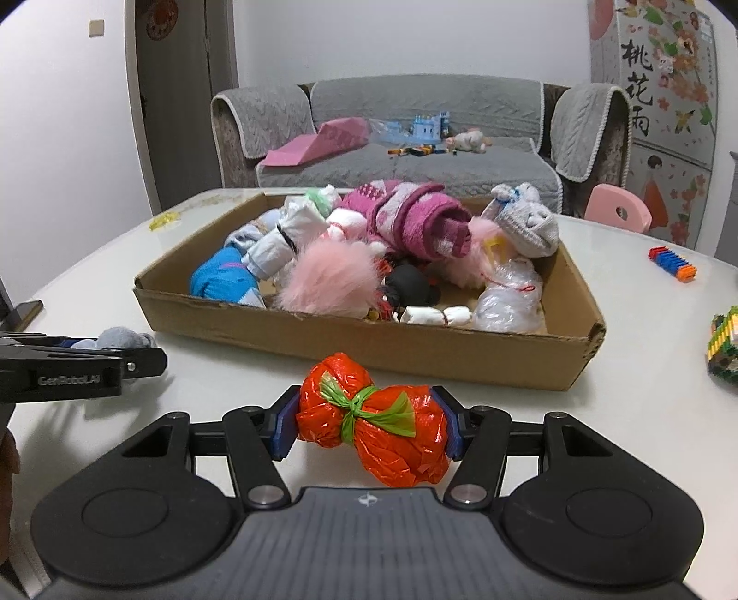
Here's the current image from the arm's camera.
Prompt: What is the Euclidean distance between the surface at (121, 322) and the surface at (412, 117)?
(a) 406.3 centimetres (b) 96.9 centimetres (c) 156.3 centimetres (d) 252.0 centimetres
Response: (c) 156.3 centimetres

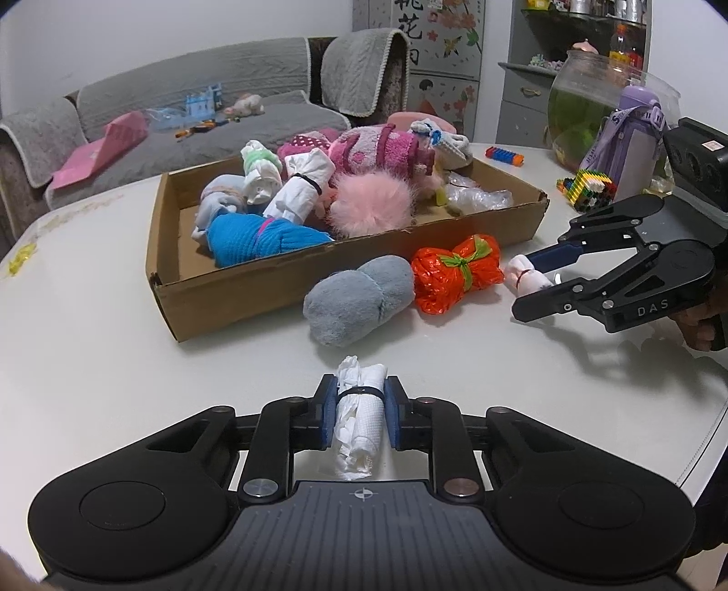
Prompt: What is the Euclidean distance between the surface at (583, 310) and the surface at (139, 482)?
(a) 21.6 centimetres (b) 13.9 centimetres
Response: (a) 21.6 centimetres

